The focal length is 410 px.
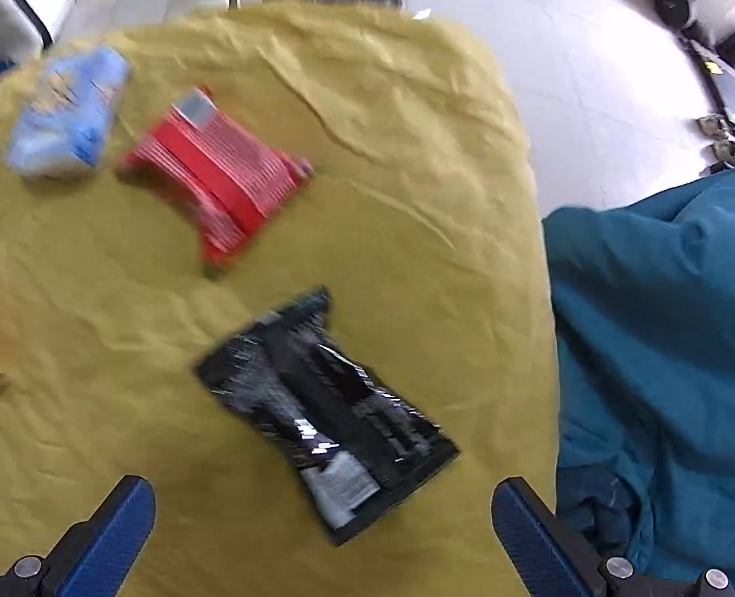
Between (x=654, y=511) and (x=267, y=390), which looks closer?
(x=267, y=390)

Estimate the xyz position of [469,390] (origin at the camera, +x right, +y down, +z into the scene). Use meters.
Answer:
(0.056, 0.048, 0.213)

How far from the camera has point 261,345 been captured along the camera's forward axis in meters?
0.20

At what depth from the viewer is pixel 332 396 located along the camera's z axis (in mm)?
200

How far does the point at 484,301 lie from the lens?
22.8 centimetres

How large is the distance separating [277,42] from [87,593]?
1.016 ft

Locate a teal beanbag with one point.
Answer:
[707, 378]

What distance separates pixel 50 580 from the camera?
46 millimetres

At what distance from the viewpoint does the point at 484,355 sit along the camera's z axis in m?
0.22

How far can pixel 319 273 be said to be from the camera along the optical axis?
21.2 cm

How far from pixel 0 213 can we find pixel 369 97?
10.72 inches

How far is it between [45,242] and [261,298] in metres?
0.16

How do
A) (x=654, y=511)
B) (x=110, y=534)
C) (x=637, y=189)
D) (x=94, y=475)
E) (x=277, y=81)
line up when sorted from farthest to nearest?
(x=637, y=189), (x=654, y=511), (x=277, y=81), (x=94, y=475), (x=110, y=534)

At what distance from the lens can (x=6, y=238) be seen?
8.03 inches

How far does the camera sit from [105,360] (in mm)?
199

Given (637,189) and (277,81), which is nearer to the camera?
(277,81)

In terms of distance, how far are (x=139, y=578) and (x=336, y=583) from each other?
0.13 m

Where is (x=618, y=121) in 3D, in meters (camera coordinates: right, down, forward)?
(0.877, -0.647, 1.118)
